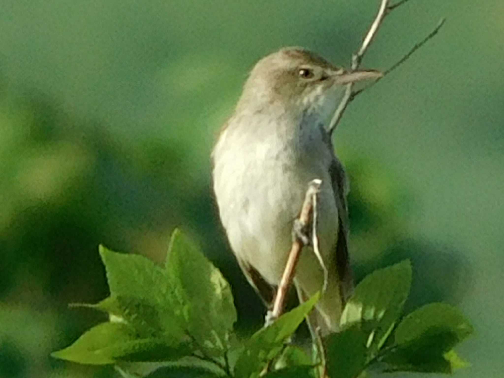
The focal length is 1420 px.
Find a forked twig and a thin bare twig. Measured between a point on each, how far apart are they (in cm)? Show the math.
Forked twig: pixel (404, 57), depth ≈ 67.9 cm
Thin bare twig: pixel (295, 250), depth ≈ 64.9 cm
Offset across the image ≈ 10.5 cm
Depth offset = 67.9 - 64.9 = 3.0 cm
Distance = √(offset across the image² + depth offset²) = √(10.5² + 3.0²) = 10.9 cm
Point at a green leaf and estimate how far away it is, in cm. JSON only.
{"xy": [120, 346], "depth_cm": 59.0}
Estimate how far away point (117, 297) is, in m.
0.589
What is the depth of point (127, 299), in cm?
59.0
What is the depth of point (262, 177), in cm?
101.2
